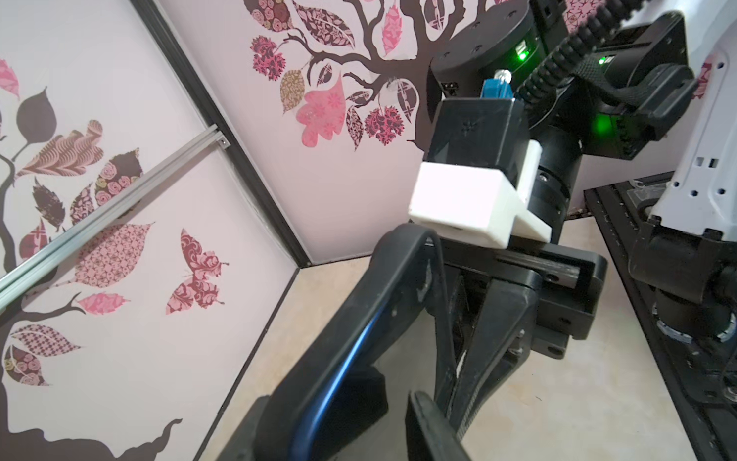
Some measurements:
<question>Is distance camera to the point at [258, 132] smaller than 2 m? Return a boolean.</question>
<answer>True</answer>
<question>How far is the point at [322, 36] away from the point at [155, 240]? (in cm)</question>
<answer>52</answer>
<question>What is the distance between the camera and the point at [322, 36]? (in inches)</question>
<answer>26</answer>
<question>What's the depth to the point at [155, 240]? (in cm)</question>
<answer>65</answer>
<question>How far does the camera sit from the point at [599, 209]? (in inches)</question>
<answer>26</answer>
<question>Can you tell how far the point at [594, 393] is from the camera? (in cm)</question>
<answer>44</answer>
